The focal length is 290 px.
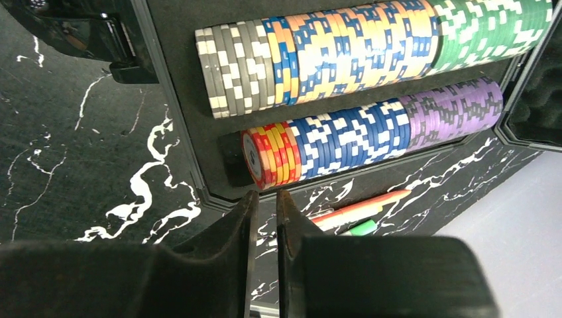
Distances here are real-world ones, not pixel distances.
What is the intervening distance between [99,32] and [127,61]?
14 millimetres

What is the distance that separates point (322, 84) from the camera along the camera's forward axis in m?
0.125

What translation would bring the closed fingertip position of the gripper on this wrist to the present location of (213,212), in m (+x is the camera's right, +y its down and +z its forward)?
(-0.052, 0.027, 0.102)

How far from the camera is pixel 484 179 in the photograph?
0.364 m

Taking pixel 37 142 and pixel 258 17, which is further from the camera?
pixel 37 142

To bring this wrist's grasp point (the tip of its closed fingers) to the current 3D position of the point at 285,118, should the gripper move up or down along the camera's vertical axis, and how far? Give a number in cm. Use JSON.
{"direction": "up", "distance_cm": 4.0}

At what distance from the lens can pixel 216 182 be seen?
0.164 meters

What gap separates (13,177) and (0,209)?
0.030 meters

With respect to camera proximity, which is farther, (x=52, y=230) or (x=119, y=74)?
(x=52, y=230)

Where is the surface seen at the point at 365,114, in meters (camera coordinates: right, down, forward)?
(0.047, -0.026, 0.159)

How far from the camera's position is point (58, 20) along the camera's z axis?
114mm

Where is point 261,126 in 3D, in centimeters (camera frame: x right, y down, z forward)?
(-1.0, -1.9, 15.0)

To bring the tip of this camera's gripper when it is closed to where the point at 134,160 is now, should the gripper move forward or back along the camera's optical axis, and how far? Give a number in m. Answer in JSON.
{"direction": "forward", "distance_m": 0.048}

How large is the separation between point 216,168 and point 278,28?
0.080m

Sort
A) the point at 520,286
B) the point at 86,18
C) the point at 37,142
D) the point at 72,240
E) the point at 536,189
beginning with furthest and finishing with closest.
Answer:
the point at 536,189, the point at 520,286, the point at 72,240, the point at 37,142, the point at 86,18

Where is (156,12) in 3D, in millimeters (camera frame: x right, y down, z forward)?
(-46, -55, 104)

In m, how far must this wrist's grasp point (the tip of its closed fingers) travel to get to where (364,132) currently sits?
0.064

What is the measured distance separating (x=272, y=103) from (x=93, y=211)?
0.172m

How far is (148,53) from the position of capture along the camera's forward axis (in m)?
0.113

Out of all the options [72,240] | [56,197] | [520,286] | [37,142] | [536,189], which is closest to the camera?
[37,142]

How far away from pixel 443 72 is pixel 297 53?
99mm

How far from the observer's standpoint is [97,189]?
0.202 meters

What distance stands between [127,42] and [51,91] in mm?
81

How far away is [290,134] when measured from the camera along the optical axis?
151mm

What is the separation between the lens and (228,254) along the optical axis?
0.068 meters

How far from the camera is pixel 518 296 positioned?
1.203ft

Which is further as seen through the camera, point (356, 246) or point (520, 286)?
point (520, 286)
